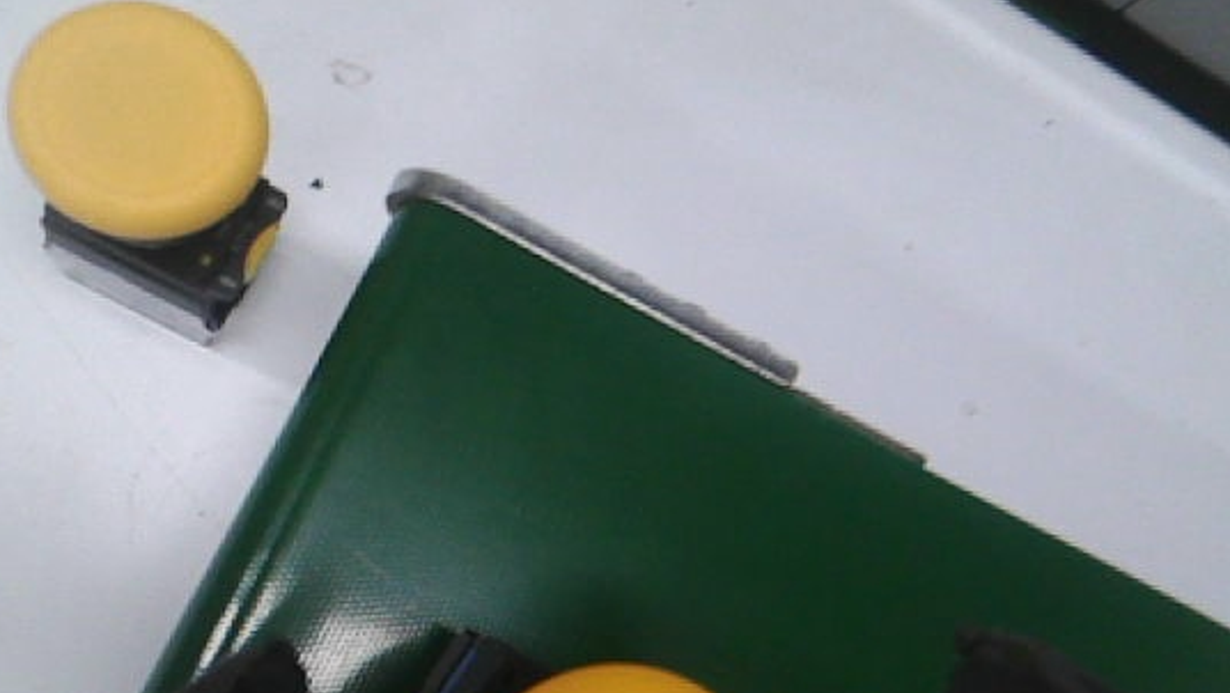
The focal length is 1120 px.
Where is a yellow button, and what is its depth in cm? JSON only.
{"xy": [136, 111], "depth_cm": 17.9}
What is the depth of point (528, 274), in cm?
20.5
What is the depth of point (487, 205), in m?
0.202
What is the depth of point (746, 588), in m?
0.212
